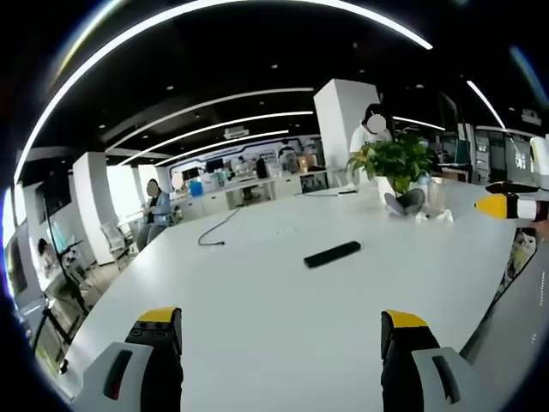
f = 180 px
If you stretched a string from the white table located at 257,300 straight to the point at 139,169, how long would it be? 490.8cm.
Identify whichever of the white table located at 257,300 and the point at 323,103 lies farther from the camera. The point at 323,103.
How far is the point at 256,258 from me, looking through this camera? 49.0cm.
how far the point at 131,202 from the point at 284,236 431.3cm.
What is the distance between the camera and the point at 284,236? 60.3cm.
Depth estimate for the point at 131,202, please. 305.7cm.
Say the depth of the point at 139,169. 334.0cm.
